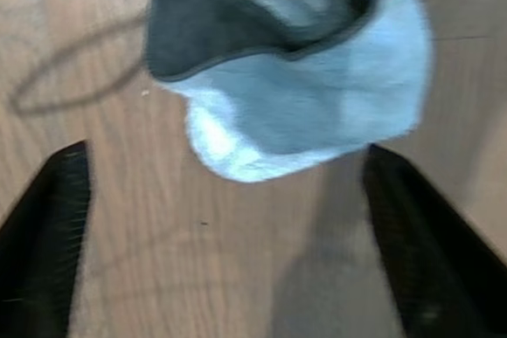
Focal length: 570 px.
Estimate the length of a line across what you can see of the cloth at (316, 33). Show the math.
Real size ~ 13.8 cm
Edge pixels: (160, 84), (420, 0)
Size in the image = sqrt((420 - 160)**2 + (84 - 0)**2) = 273 px
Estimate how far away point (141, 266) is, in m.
0.412
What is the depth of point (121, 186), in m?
0.381
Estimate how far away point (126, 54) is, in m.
0.338
